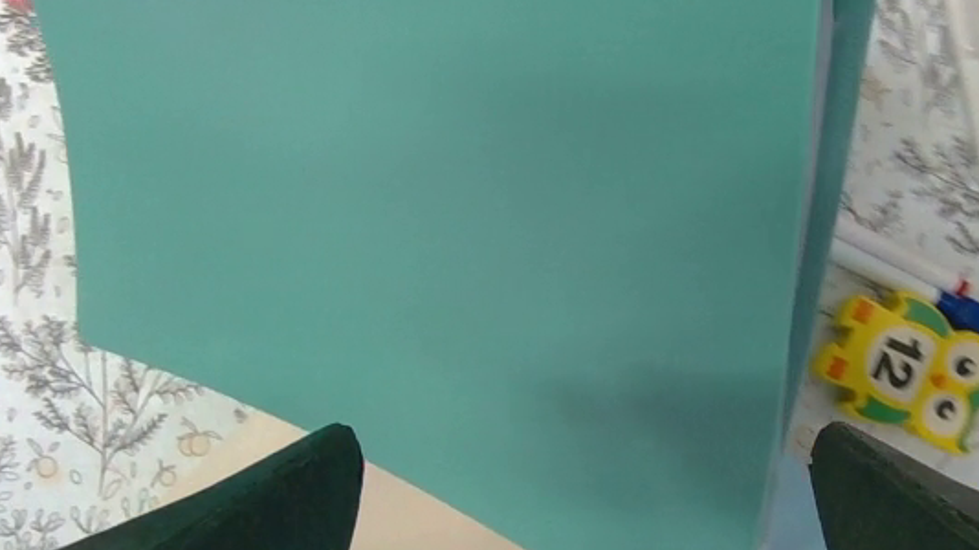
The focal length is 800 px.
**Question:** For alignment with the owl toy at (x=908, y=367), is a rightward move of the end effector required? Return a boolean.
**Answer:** True

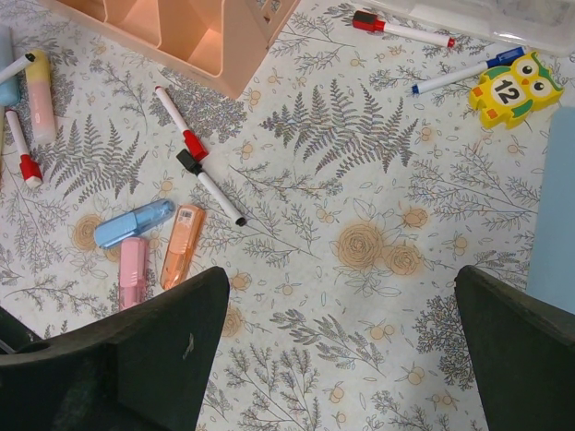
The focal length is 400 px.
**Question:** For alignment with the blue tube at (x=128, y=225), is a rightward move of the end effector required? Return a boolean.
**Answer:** False

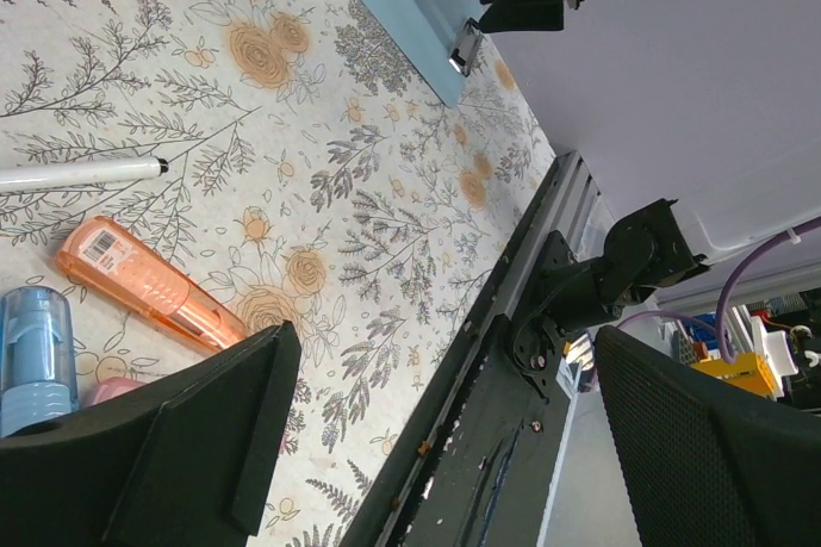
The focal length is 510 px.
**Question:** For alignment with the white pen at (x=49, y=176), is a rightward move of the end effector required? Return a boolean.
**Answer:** False

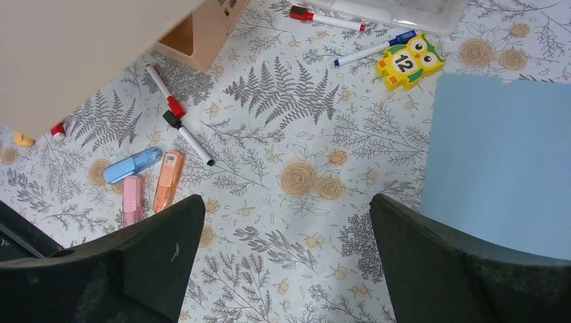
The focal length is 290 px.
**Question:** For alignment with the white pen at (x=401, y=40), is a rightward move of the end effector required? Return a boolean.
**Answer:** True

